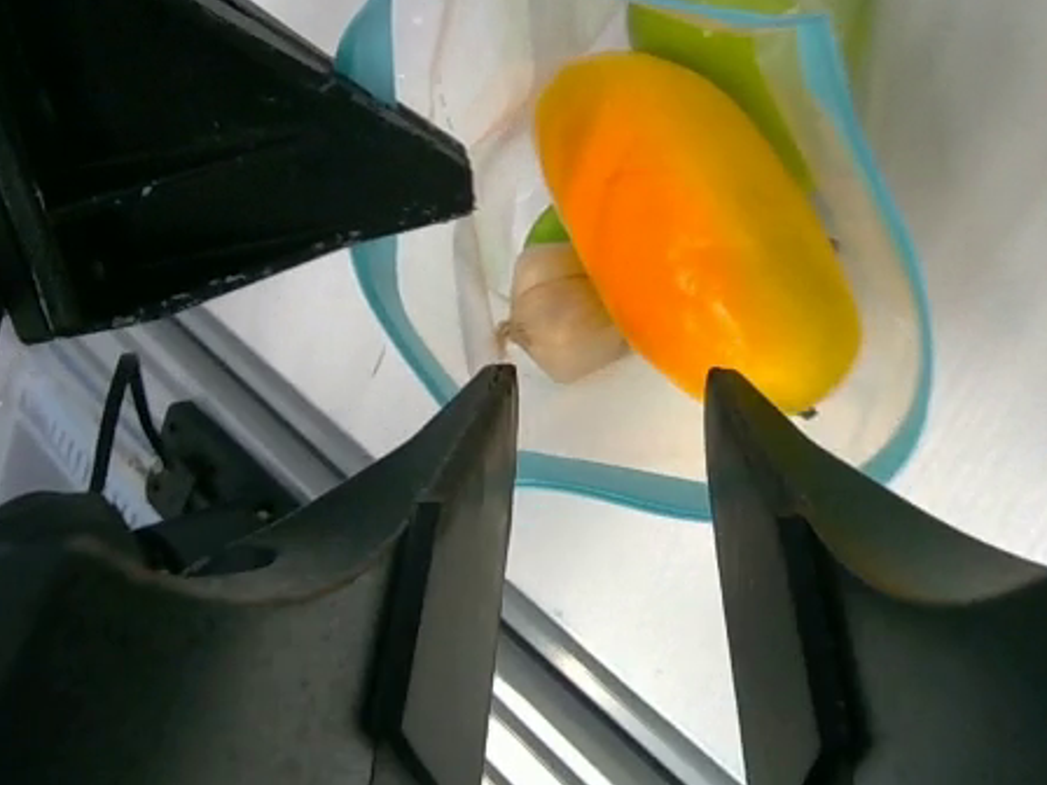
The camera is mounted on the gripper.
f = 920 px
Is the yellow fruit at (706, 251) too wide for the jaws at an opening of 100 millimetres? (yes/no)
No
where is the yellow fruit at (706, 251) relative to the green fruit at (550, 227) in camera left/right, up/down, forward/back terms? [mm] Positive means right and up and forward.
(42, -8, -52)
